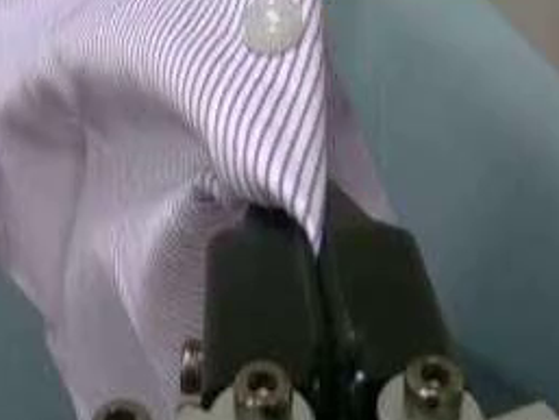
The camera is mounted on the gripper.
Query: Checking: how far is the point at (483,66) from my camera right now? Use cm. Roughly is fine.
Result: 76 centimeters
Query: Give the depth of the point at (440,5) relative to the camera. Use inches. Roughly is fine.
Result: 31 inches
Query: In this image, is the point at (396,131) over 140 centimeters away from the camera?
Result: no
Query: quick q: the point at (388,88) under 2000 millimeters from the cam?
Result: yes
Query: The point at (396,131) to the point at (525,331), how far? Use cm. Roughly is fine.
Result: 23 centimeters
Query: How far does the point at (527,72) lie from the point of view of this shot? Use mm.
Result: 732 millimeters
